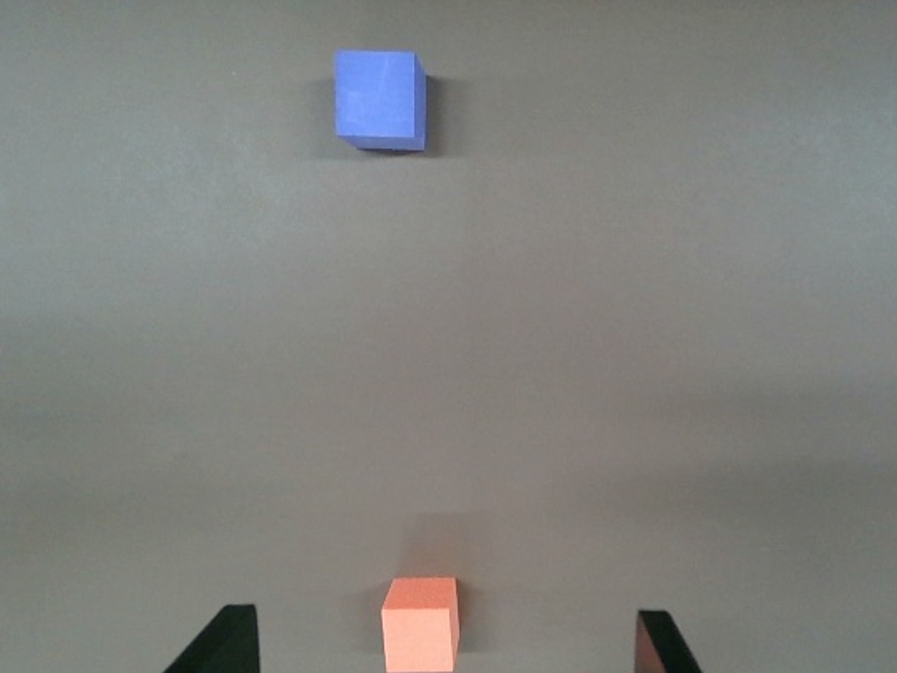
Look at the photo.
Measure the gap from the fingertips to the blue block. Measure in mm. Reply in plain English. Straight-line range from the fingertips to the blue block: 431 mm.
